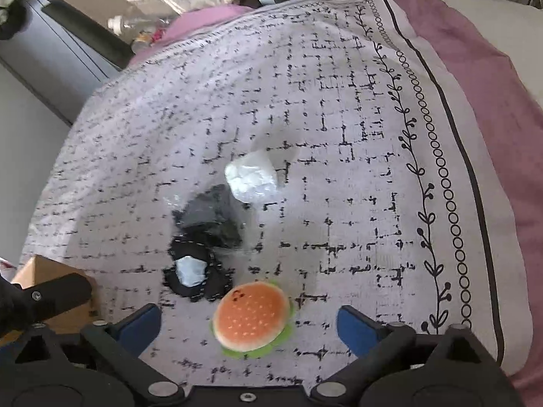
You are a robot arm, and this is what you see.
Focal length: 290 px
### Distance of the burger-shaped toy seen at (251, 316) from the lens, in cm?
About 19 cm from the camera.

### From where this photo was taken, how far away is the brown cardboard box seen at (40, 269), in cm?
25 cm, roughly.

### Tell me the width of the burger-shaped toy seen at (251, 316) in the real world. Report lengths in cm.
6 cm wide.

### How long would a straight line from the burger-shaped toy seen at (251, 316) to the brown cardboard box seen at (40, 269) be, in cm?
approx 23 cm

